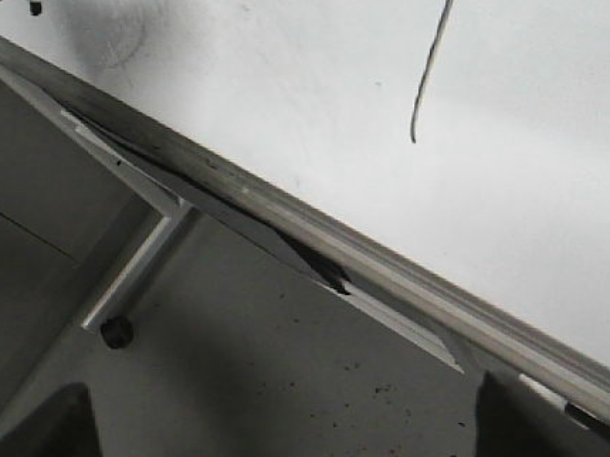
**Question:** Given the gripper's current pointing direction, how far ahead of the fingertips is the strip at x=419, y=285? No need to be exact.
**Answer:** around 0.17 metres

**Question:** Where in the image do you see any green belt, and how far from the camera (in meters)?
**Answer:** no green belt in view

**Question:** Locate the downstroke and estimate the distance from the camera (meters).
**Answer:** x=447, y=31, 0.24 metres

